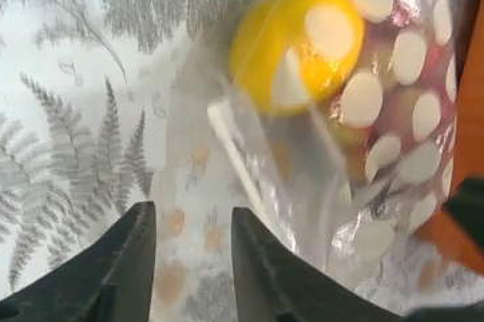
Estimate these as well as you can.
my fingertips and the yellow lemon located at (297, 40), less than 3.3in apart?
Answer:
No.
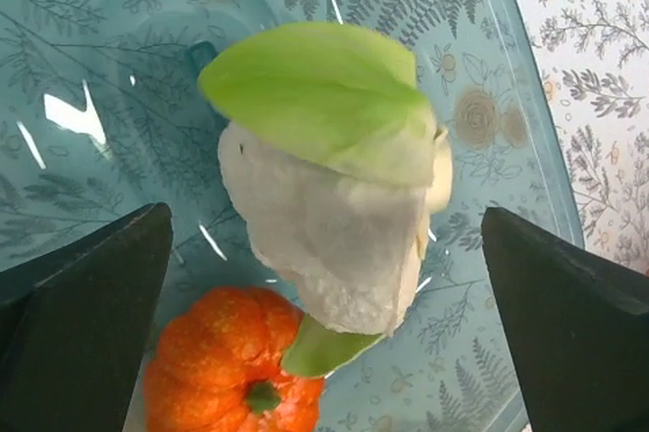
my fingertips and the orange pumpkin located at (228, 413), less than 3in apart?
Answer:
No.
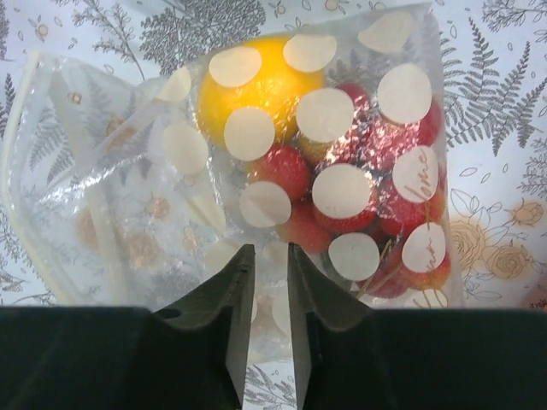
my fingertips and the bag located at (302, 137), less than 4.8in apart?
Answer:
Yes.
